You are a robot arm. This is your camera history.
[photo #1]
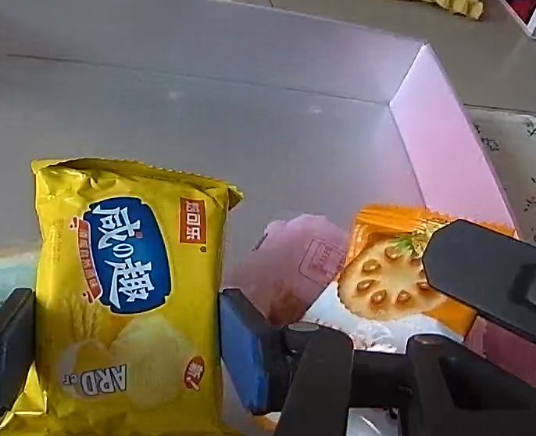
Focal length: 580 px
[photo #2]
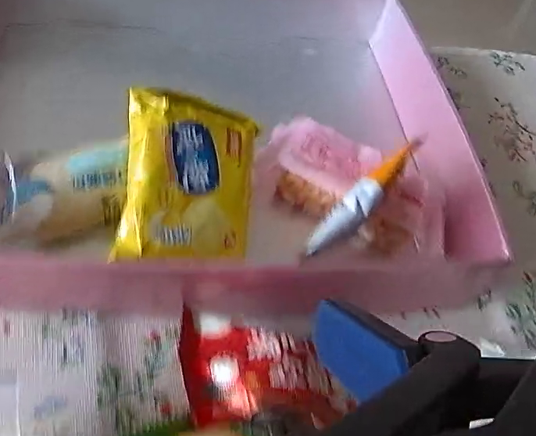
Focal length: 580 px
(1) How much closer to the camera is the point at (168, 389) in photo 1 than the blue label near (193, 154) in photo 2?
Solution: 4.0 inches
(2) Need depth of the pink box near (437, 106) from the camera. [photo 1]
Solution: 10.5 inches
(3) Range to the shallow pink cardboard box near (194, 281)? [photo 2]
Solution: 8.4 inches
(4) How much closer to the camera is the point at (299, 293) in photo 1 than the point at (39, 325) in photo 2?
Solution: 1.2 inches
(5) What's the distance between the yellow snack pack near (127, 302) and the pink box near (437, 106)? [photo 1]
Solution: 7.3 inches
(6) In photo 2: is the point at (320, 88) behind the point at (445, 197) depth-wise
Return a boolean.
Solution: true
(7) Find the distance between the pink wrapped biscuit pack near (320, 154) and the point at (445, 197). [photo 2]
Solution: 2.9 inches
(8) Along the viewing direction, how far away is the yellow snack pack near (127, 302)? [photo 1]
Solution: 5.6 inches
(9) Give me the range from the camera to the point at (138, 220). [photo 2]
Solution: 8.8 inches
